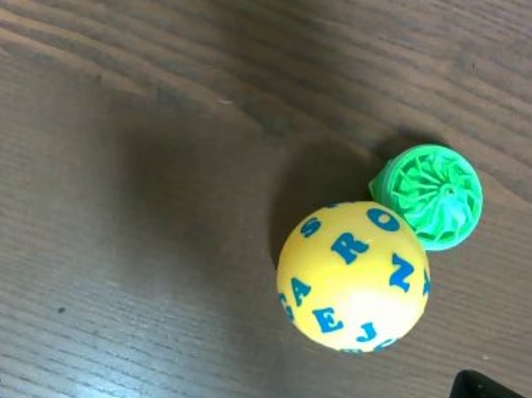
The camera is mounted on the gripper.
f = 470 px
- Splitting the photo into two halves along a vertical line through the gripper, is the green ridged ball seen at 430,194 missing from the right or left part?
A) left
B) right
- A)
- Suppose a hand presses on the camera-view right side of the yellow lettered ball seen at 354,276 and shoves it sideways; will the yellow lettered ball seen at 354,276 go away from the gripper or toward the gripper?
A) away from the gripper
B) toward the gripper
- B)
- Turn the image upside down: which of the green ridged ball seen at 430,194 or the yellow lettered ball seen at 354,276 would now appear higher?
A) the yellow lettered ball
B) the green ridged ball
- A)
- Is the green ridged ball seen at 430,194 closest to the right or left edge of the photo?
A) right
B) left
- A)
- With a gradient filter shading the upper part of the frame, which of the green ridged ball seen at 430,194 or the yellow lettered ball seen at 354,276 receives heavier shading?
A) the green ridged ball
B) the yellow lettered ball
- A)
